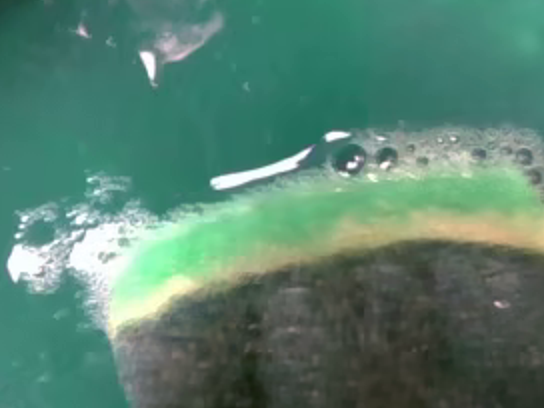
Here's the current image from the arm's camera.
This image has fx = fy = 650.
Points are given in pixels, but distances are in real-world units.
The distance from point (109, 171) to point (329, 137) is 31mm.
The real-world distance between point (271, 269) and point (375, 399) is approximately 20mm.
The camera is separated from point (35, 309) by 97mm.
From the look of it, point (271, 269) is 80mm from the camera.
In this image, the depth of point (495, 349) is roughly 75mm.
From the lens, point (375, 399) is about 74mm away.
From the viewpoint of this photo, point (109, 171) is 94mm away.
